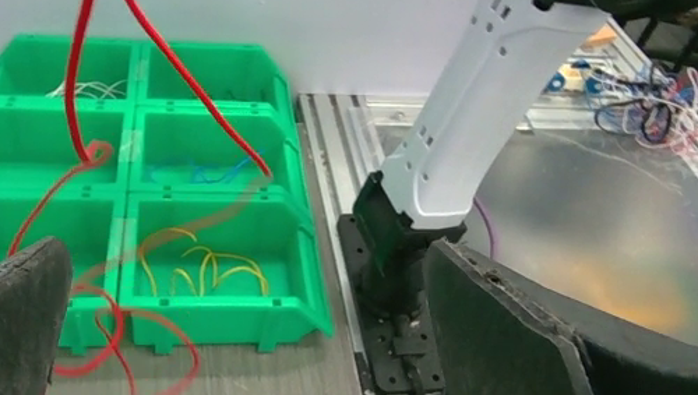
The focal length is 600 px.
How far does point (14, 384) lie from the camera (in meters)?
0.106

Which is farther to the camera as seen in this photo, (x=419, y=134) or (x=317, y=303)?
(x=317, y=303)

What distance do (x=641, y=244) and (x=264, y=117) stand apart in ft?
1.485

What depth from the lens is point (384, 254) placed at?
50.6 centimetres

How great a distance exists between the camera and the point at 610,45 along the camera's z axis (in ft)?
3.395

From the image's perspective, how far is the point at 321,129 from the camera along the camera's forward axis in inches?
29.95

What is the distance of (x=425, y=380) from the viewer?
1.793 feet

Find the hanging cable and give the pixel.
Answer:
(91, 10)

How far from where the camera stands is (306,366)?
539 mm

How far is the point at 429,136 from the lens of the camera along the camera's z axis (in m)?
0.451

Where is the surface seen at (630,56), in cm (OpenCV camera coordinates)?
(44.3, -22.5, 101.7)

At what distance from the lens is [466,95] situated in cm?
41.3

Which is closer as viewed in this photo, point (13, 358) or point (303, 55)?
point (13, 358)

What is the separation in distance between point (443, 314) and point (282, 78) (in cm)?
63.3

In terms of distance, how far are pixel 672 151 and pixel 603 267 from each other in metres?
0.273

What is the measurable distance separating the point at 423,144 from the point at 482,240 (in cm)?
26.0

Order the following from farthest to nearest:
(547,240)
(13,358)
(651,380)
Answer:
(547,240)
(13,358)
(651,380)

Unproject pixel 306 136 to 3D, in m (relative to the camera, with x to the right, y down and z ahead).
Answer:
(-0.054, -0.076, 0.747)
